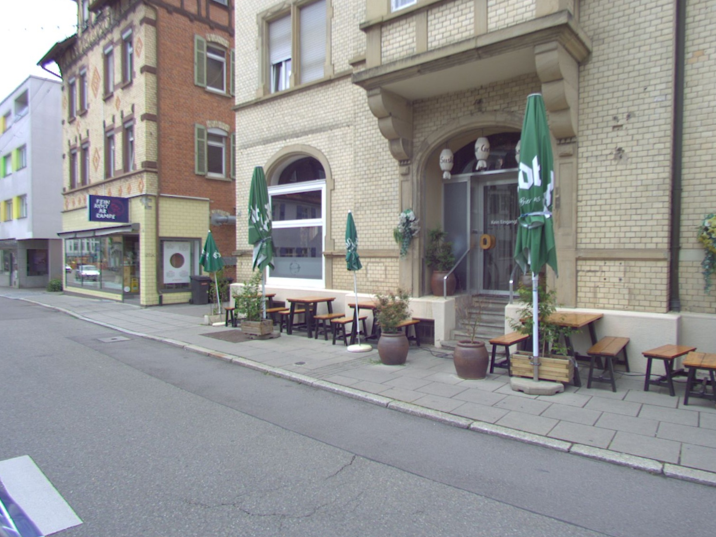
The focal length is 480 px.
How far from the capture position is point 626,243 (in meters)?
6.50

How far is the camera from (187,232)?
1793 centimetres

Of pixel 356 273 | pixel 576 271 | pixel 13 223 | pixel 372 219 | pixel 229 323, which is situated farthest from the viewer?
pixel 13 223

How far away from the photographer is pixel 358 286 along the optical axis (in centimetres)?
965

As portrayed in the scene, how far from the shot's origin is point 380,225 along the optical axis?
30.3 ft

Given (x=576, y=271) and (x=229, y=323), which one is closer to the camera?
(x=576, y=271)

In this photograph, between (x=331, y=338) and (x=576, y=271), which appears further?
(x=331, y=338)

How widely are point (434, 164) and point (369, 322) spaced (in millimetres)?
3194

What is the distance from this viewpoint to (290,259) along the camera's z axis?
42.6ft

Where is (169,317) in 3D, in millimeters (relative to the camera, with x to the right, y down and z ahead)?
(-5838, 1461, 14981)

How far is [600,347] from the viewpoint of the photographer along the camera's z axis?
6.65 m

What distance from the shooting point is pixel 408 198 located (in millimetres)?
8765

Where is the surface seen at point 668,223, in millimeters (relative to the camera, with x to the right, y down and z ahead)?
(4126, -582, 6179)

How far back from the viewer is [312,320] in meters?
11.4

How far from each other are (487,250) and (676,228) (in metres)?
3.34

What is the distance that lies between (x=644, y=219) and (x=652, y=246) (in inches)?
14.8

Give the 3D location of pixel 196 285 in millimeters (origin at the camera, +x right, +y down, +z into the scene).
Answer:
(-5934, 589, 17672)

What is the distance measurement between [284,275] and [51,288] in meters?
23.4

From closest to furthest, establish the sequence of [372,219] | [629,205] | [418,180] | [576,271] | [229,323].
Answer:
[629,205], [576,271], [418,180], [372,219], [229,323]

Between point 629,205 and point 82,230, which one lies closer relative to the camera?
point 629,205

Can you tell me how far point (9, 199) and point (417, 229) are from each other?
35.0 meters

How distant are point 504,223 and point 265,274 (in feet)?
20.0

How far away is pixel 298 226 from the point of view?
37.3 feet
